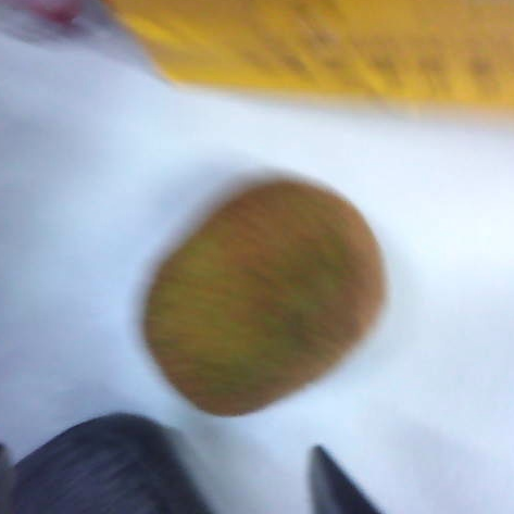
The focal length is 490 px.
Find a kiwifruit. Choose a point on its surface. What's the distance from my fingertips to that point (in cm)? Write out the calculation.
Where the fingertips would meet: at (156, 452), depth ≈ 9.5 cm
Kiwifruit: at (266, 297), depth ≈ 11.8 cm
Ahead = object depth - fingertip depth = 11.8 - 9.5 = 2.3 cm
Right of the fingertips ≈ 2.4 cm
Down from the fingertips ≈ -2.8 cm
Straight-line distance = √(ahead² + right² + down²) = √(2.3² + 2.4² + (-2.8)²) = 4.3 cm
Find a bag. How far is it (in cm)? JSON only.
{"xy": [338, 47], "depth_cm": 12.8}
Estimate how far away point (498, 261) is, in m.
0.149
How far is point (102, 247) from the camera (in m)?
0.184
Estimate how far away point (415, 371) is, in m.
0.151
